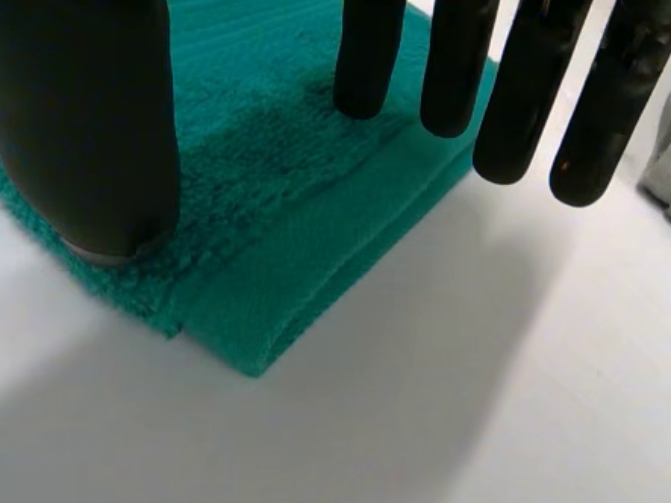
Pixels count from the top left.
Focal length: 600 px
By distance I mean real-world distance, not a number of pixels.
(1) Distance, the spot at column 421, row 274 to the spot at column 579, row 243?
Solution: Roughly 0.071 metres in a straight line.
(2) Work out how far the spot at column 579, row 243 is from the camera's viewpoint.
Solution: Close to 0.197 metres.
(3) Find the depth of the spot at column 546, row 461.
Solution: It's 0.136 metres away.
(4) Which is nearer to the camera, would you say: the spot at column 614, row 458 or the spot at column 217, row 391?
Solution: That would be the spot at column 217, row 391.
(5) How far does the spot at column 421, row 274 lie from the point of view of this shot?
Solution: 0.159 metres or so.
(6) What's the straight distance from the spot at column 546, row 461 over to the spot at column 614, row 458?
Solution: ~0.022 metres
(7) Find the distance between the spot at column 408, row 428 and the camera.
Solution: Its depth is about 0.128 metres.
